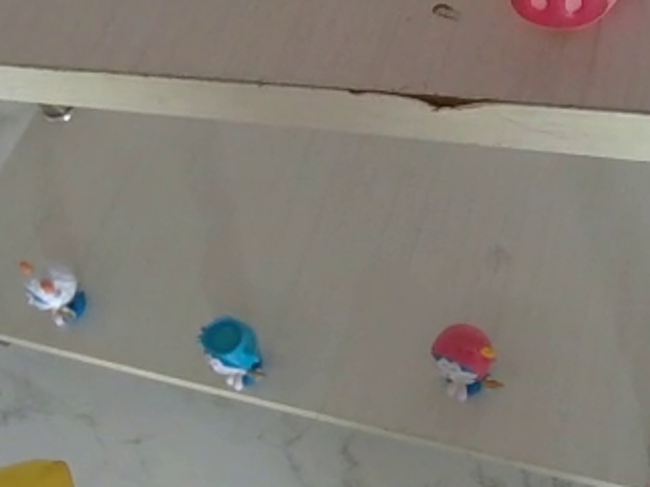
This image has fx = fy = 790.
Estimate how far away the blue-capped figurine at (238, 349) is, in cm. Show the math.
Actual span ≈ 2.7 cm
Edges: (210, 363), (255, 341)
Apparent span = √((255 - 210)² + (363 - 341)²) = 50 px
Depth = focal length · actual span / apparent span = 790 · 2.7 / 50 = 42.7 cm
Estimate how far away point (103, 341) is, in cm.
48.4
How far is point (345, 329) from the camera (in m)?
0.45
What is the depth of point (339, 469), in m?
0.47
